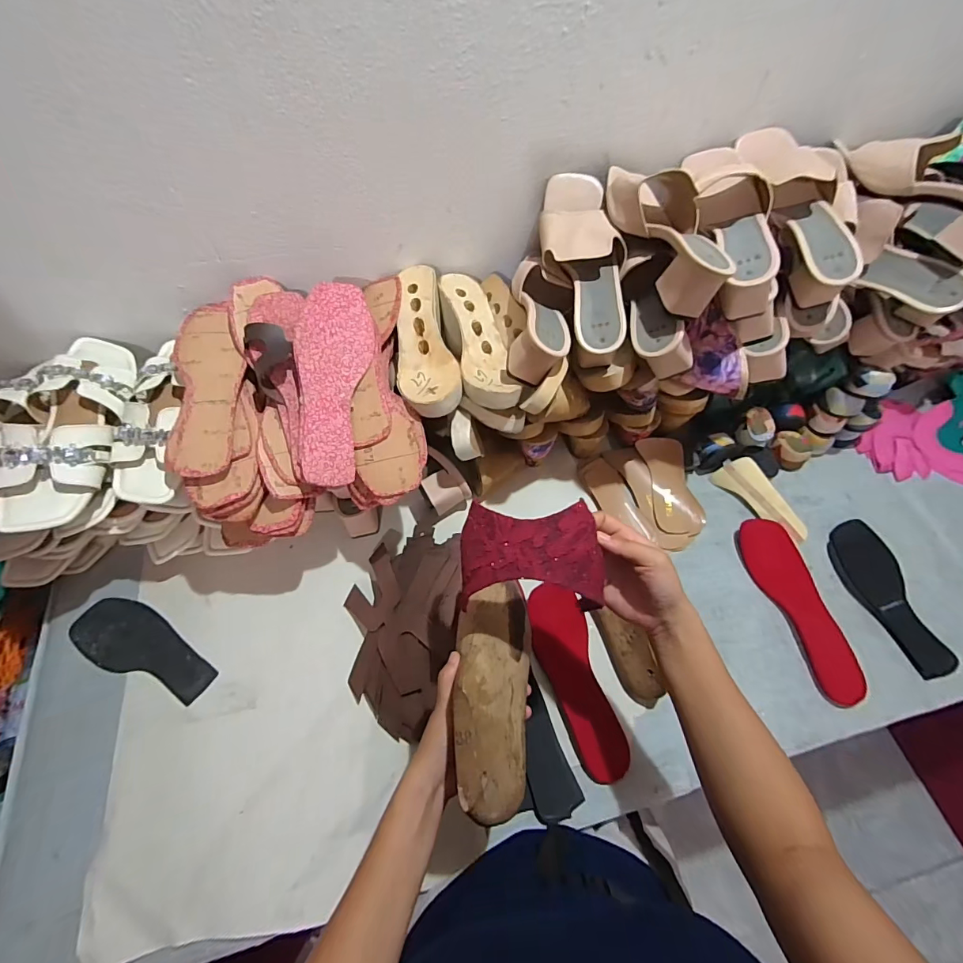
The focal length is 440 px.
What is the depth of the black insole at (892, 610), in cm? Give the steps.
Edges: (838, 524), (936, 679)
Physical size ≈ 25.6 cm
Size in pixels = √((936 - 838)² + (679 - 524)²) = 183 px
Distance from the camera = focal length · physical size / size in pixels = 440 · 25.6 / 183 = 61.6 cm
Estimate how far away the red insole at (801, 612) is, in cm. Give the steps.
Edges: (749, 519), (852, 707)
Physical size ≈ 29.1 cm
Size in pixels = √((852 - 749)² + (707 - 519)²) = 214 px
Distance from the camera = focal length · physical size / size in pixels = 440 · 29.1 / 214 = 59.8 cm
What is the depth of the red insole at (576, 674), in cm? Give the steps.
Edges: (543, 584), (612, 785)
Physical size ≈ 26.7 cm
Size in pixels = √((612 - 543)² + (785 - 584)²) = 213 px
Distance from the camera = focal length · physical size / size in pixels = 440 · 26.7 / 213 = 55.2 cm
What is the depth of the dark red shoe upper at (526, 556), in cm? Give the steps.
Edges: (460, 554), (603, 554)
Physical size ≈ 12.8 cm
Size in pixels = 603 - 460 = 143 px
Distance from the camera = focal length · physical size / size in pixels = 440 · 12.8 / 143 = 39.4 cm
